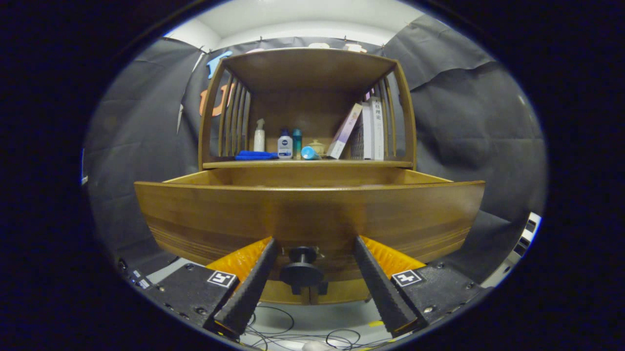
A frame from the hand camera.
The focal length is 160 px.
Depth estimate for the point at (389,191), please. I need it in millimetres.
From the lens, the point at (389,191) is about 130 mm away.

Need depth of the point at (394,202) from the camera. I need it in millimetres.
Looking through the camera, the point at (394,202) is about 133 mm away.

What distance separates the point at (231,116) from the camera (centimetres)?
Measured from the camera, the point at (231,116) is 47.3 cm away.

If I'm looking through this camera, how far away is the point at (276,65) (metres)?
The camera is separated from the point at (276,65) by 0.378 m.

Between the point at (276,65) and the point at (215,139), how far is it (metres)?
The real-world distance between the point at (215,139) and the point at (276,65) is approximately 0.774 m.

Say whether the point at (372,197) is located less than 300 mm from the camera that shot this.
yes

